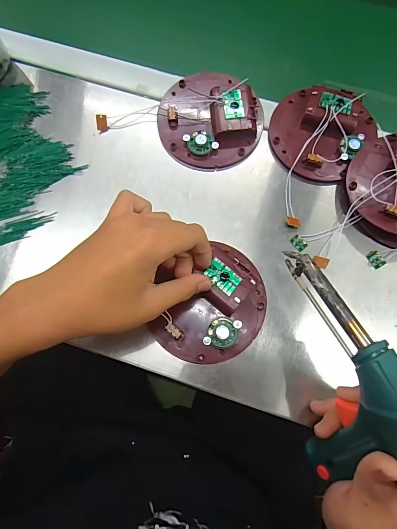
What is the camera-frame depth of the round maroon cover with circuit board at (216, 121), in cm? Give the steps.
Edges: (156, 119), (264, 119)
Real size across the view ≈ 12.4 cm
Size in the image = 264 − 156 = 108 px
Focal length ≈ 320 px
Distance = focal length × real size / size in the image = 320 × 12.4 / 108 = 36.7 cm
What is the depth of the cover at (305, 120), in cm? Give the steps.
Edges: (267, 134), (377, 134)
Real size across the view ≈ 12.4 cm
Size in the image = 377 − 267 = 110 px
Distance = focal length × real size / size in the image = 320 × 12.4 / 110 = 36.1 cm
